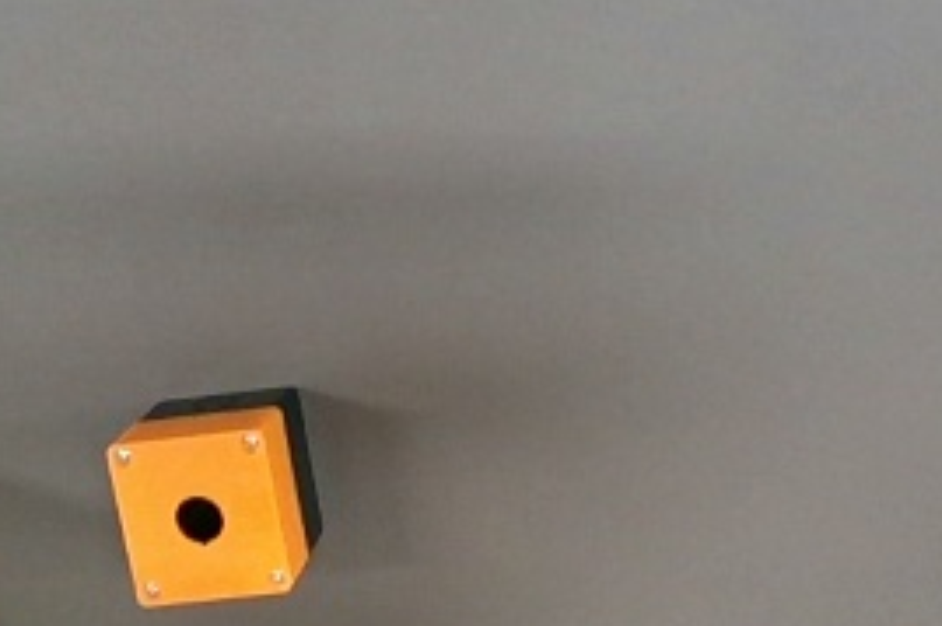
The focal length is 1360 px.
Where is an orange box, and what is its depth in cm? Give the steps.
Pixel: (215, 494)
Edges: (117, 509), (312, 487)
Apparent size = √((312 − 117)² + (509 − 487)²) = 196 px
True size ≈ 8.6 cm
Distance from the camera = focal length × true size / apparent size = 1360 × 8.6 / 196 = 59.7 cm
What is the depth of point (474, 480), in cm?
65.6
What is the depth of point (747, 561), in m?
0.66
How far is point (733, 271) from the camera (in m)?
0.63
